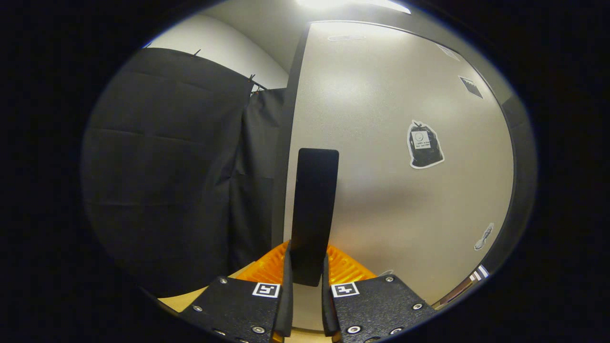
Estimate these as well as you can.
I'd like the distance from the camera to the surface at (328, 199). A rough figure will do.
11 centimetres
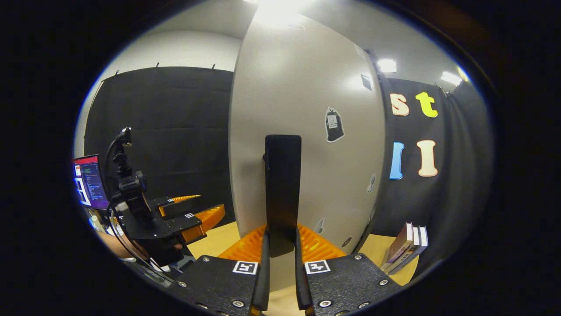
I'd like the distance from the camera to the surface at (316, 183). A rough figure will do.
17 centimetres
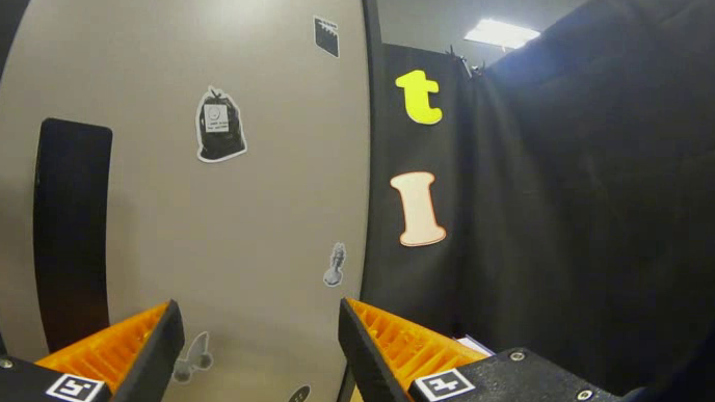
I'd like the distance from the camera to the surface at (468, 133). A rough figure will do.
128 centimetres
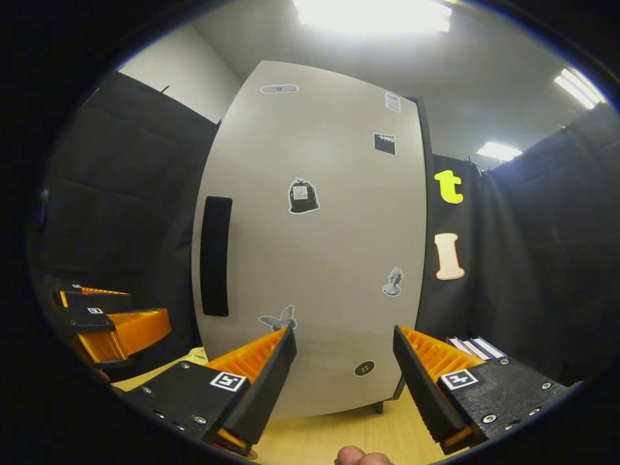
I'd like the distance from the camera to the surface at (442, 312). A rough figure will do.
76 centimetres
